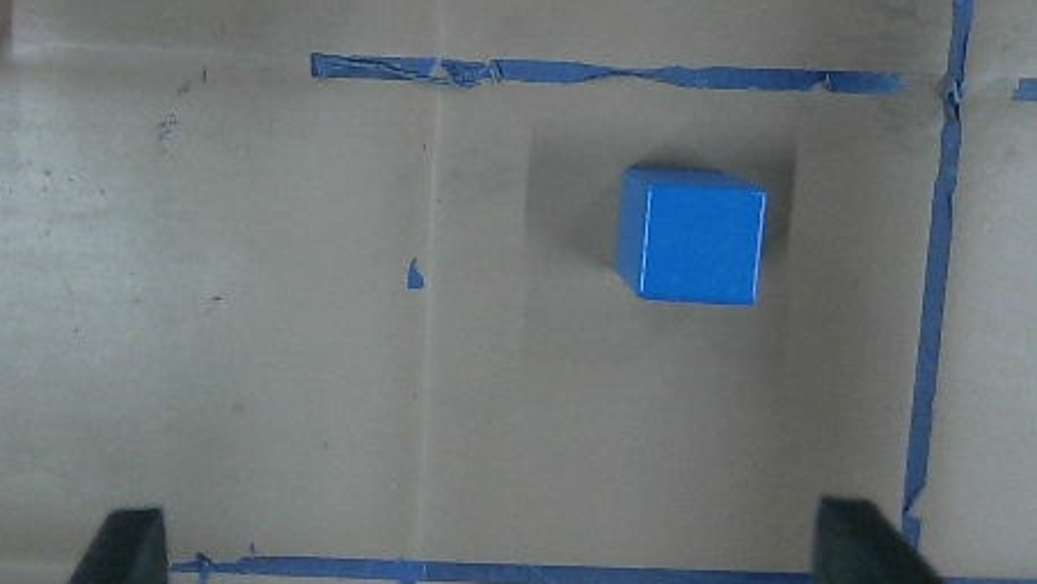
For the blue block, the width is 5.8cm.
